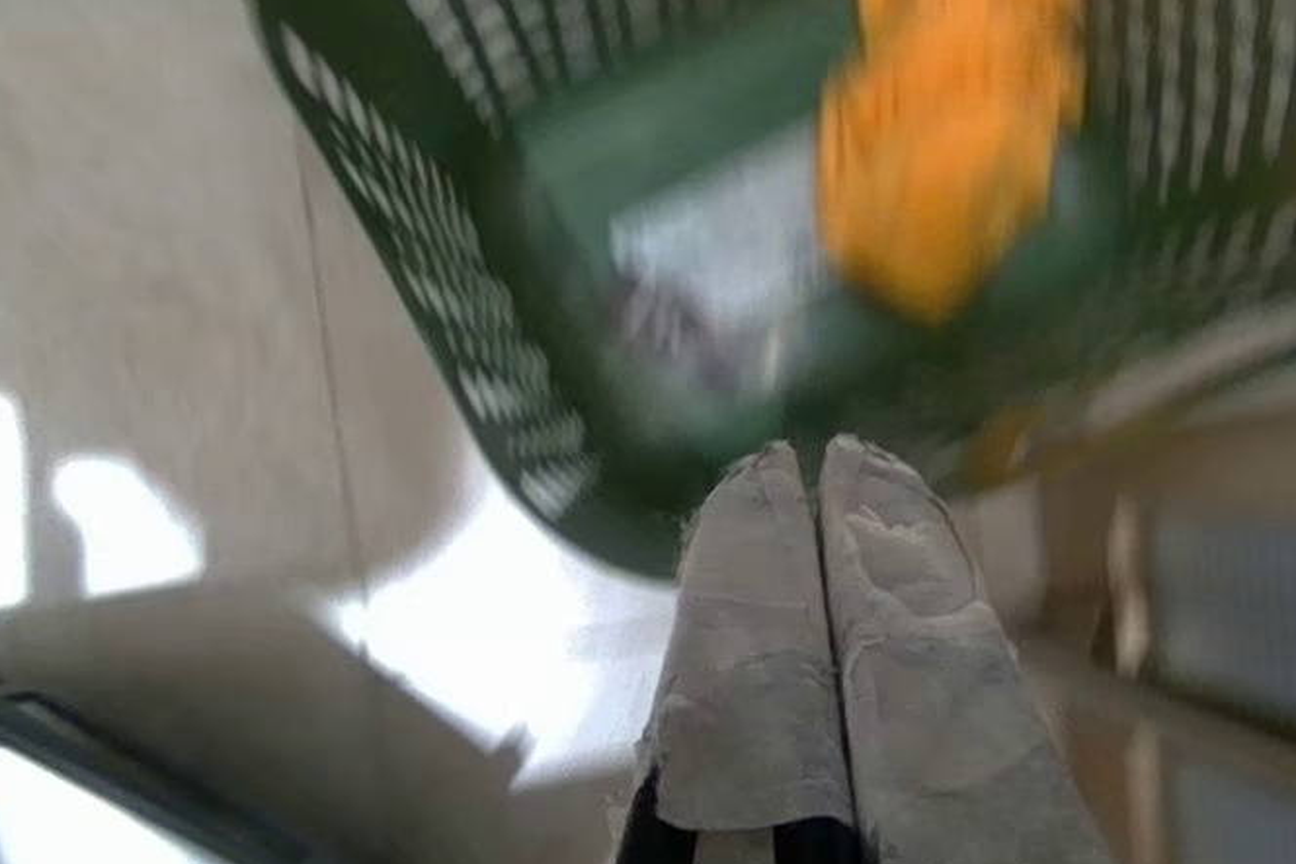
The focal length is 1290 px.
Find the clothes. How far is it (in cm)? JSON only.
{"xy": [957, 82], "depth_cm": 62.5}
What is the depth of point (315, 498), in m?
0.672
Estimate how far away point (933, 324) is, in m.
0.684
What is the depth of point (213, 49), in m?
0.658
